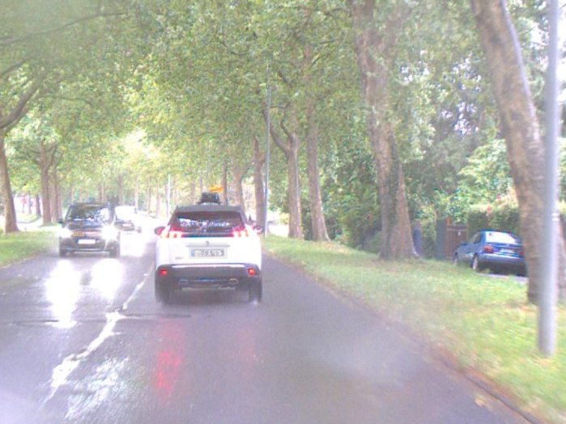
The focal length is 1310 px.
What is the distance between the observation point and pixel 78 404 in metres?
10.2

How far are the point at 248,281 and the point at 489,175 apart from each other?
41.6 metres

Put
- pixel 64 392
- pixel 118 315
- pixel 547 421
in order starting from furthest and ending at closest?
pixel 118 315
pixel 64 392
pixel 547 421

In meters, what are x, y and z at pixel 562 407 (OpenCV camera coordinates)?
(2.06, 1.38, 9.68)

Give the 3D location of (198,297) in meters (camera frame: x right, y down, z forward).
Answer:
(-1.33, 1.28, 20.55)

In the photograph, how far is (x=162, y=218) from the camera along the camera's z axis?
2059 cm

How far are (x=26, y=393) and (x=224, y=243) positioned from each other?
982 centimetres

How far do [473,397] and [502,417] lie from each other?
1.00 m

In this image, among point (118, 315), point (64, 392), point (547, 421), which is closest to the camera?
point (547, 421)

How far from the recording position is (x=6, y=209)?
68250 mm

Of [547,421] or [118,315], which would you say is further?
[118,315]

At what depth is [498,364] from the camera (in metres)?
12.0

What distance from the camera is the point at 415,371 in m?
12.4

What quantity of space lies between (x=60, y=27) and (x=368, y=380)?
36053 millimetres

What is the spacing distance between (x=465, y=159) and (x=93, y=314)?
45.9 m

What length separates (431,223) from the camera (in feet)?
200

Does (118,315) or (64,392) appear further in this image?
(118,315)

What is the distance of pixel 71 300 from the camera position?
2164 cm

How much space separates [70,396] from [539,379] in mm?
3814

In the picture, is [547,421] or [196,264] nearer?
[547,421]

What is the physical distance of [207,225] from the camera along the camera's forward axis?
20.6 m

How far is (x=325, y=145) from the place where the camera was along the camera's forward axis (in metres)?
58.9

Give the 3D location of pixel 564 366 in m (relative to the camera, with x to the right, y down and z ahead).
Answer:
(2.49, 1.30, 11.62)
